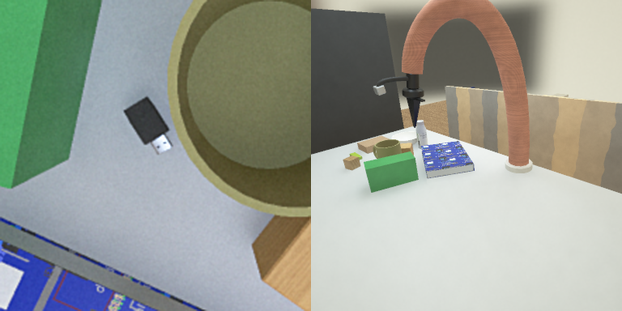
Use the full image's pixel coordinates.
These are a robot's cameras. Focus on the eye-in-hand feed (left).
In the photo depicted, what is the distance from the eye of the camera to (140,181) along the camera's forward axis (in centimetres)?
26.3

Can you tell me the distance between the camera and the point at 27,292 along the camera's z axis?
248 mm

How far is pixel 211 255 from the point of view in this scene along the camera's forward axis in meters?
0.264

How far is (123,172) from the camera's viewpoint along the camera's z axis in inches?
10.36

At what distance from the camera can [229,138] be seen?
0.252 meters

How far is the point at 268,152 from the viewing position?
25.1 cm

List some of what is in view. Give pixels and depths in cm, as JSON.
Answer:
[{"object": "plug", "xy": [149, 124], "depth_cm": 25.3}, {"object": "mug", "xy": [304, 77], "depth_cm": 24.6}]

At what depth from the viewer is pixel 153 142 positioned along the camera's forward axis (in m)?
0.255
